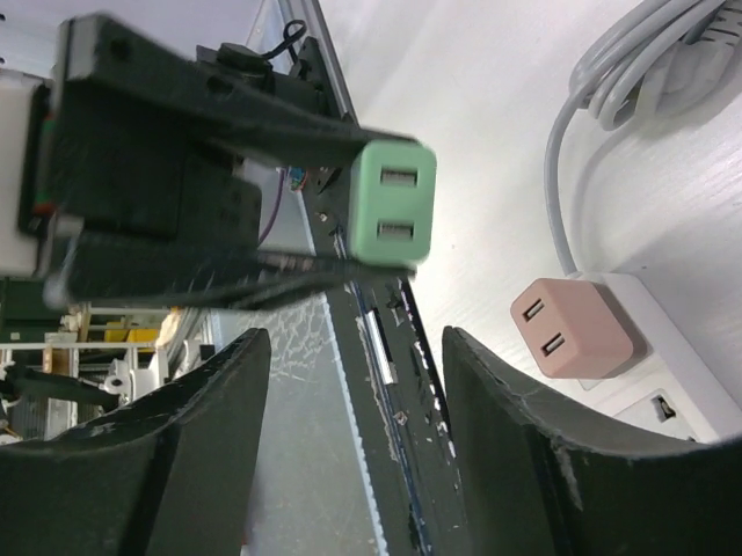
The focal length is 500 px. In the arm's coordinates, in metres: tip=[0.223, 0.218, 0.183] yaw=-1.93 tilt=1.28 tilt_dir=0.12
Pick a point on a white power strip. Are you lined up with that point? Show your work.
White power strip: pixel (670, 375)
Spot straight below the gripper: (559, 338)
Offset right in the picture ≈ 0.021 m
Offset up in the picture ≈ -0.016 m
Picture right, in the arm's axes = (cos(yaw), sin(yaw)) = (cos(-1.93), sin(-1.93)) = (-0.352, -0.936)
Picture up, in the arm's axes = (-sin(yaw), cos(yaw)) = (0.936, -0.352)
Move = offset right × picture right + offset up × picture up = 0.021 × (-0.352, -0.936) + (-0.016) × (0.936, -0.352) = (-0.022, -0.014) m
New position = tip + move = (0.223, 0.218) + (-0.022, -0.014) = (0.201, 0.204) m
Length of the move = √((-0.022)² + (-0.014)²) = 0.026 m
Lined up (within 0.02 m)? 0.026 ≥ 0.02, so no
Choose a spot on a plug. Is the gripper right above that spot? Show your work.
Plug: pixel (393, 168)
Spot straight below the gripper: (559, 338)
Offset right in the picture ≈ 0.001 m
Offset up in the picture ≈ 0.055 m
Picture right, in the arm's axes = (cos(yaw), sin(yaw)) = (cos(-1.93), sin(-1.93)) = (-0.352, -0.936)
Picture up, in the arm's axes = (-sin(yaw), cos(yaw)) = (0.936, -0.352)
Move = offset right × picture right + offset up × picture up = 0.001 × (-0.352, -0.936) + 0.055 × (0.936, -0.352) = (0.051, -0.020) m
New position = tip + move = (0.223, 0.218) + (0.051, -0.020) = (0.274, 0.198) m
Length of the move = √(0.051² + (-0.020)²) = 0.055 m
Lined up (within 0.02 m)? 0.055 ≥ 0.02, so no
